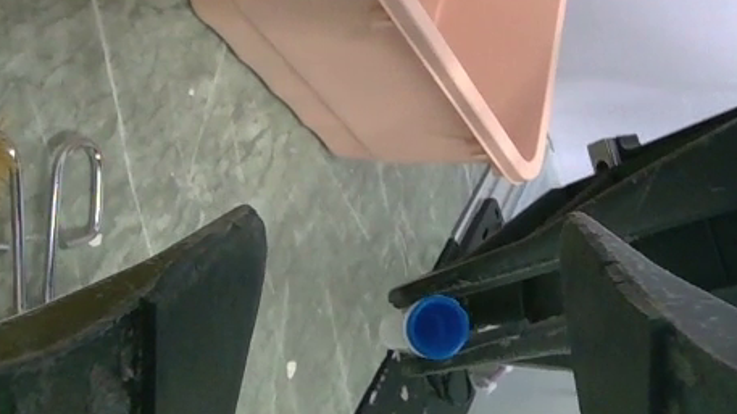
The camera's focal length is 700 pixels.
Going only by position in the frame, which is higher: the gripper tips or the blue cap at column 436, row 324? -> the gripper tips
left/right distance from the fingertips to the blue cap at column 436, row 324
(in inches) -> 0.2 right
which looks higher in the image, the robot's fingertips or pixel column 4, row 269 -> the robot's fingertips
